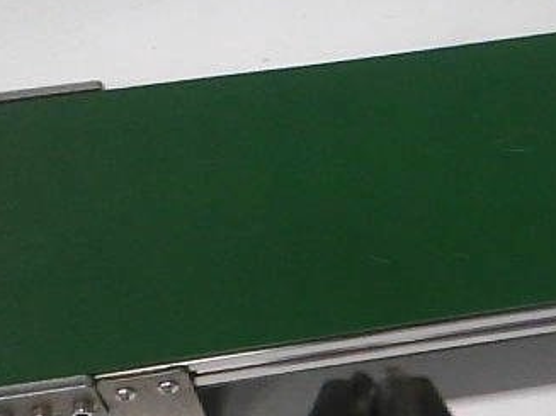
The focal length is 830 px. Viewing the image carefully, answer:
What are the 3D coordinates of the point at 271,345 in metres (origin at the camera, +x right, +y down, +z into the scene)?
(-0.003, 0.052, 0.313)

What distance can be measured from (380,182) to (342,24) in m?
0.195

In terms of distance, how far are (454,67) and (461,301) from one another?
13.0 cm

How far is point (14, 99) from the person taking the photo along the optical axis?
0.407m

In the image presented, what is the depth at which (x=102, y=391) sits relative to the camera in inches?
12.45

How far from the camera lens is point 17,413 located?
31.6 centimetres

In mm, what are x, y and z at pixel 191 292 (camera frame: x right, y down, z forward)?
(-34, 33, 331)

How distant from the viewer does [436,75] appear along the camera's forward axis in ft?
1.277

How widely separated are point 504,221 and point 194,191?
0.431ft

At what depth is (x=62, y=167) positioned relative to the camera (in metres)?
0.379

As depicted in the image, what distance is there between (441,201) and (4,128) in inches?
7.89

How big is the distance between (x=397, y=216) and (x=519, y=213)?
0.051m

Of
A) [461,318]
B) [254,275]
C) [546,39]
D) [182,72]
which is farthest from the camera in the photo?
[182,72]

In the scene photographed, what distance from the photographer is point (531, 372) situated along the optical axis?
366 millimetres

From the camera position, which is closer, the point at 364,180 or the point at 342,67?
the point at 364,180

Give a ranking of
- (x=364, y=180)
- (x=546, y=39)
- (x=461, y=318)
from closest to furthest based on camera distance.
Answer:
1. (x=461, y=318)
2. (x=364, y=180)
3. (x=546, y=39)

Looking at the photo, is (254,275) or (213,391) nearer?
(254,275)

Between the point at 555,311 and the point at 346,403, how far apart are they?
223mm

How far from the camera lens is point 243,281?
1.089 ft

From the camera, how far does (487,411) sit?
14.08 inches

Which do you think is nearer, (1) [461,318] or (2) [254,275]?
(1) [461,318]

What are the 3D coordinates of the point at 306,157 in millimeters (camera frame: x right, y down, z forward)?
(13, -22, 368)

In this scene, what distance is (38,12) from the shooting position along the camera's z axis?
0.551 m
